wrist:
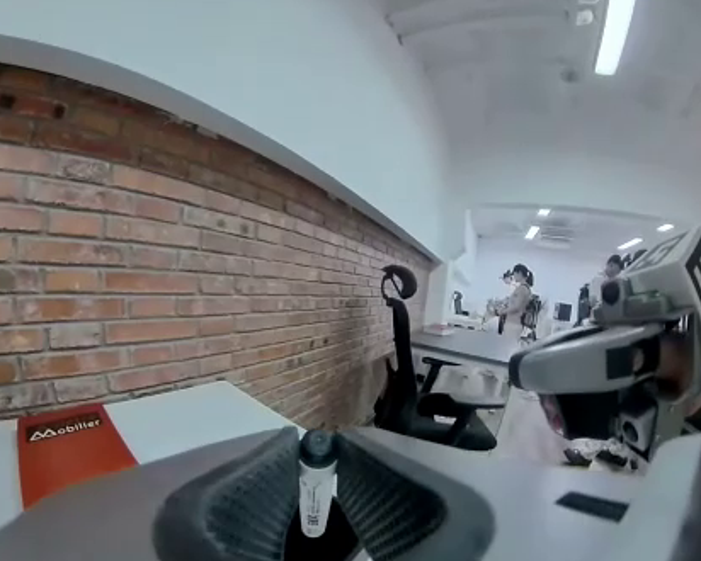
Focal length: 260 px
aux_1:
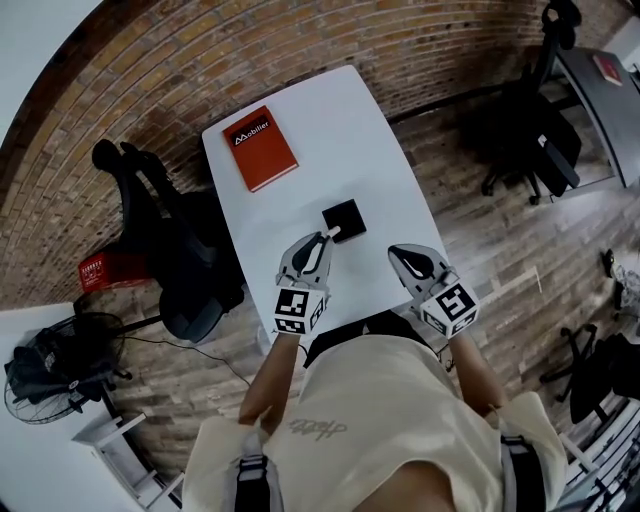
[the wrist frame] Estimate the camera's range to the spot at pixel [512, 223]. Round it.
approx. 5.2 metres

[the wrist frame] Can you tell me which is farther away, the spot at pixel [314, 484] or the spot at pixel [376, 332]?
the spot at pixel [376, 332]

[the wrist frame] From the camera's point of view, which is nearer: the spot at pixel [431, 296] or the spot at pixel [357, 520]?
the spot at pixel [357, 520]

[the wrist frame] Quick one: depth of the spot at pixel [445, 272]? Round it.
approx. 2.8 metres

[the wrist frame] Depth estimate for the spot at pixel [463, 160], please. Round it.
approx. 2.7 metres

